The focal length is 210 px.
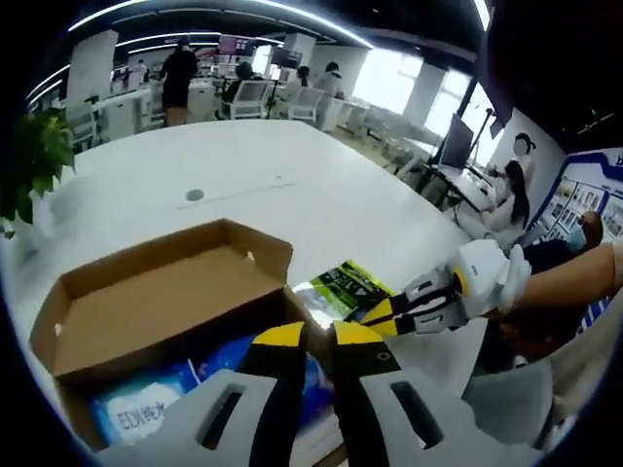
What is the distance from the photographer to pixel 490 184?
4.146 ft

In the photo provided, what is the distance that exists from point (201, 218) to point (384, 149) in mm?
2583

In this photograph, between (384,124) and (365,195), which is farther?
(384,124)

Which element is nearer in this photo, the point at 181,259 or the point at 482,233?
the point at 181,259

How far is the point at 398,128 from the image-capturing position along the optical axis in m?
4.043

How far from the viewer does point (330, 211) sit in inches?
17.69

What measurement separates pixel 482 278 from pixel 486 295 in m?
0.016

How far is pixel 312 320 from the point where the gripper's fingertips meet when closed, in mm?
45

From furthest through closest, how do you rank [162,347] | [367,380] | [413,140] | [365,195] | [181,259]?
[413,140] → [365,195] → [181,259] → [162,347] → [367,380]

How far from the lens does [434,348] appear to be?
0.255 meters

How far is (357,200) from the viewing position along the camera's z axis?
521 mm

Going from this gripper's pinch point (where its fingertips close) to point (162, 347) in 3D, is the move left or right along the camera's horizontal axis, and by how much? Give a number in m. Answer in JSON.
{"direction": "left", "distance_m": 0.124}

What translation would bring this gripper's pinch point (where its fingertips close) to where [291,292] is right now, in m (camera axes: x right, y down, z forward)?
(-0.022, 0.004, 0.054)

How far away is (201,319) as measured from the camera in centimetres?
13.4

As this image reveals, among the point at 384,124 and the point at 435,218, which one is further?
the point at 384,124

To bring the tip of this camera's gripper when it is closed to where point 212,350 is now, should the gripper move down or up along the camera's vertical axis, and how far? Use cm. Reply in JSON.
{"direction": "down", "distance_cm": 6.0}

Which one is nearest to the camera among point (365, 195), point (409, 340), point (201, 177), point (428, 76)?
point (409, 340)

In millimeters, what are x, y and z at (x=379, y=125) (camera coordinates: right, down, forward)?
(1343, -2393, 4028)

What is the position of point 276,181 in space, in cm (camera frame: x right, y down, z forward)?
(-10.3, -12.3, 48.3)

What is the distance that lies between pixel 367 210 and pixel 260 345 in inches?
17.96

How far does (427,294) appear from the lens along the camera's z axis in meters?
0.210

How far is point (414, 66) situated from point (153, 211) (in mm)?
5573

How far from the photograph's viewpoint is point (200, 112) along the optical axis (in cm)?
208.8

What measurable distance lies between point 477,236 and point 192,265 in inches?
64.42

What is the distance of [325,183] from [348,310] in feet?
1.232

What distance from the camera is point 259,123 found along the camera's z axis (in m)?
0.843

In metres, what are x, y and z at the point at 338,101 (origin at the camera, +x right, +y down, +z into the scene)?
(0.384, -2.615, 3.528)
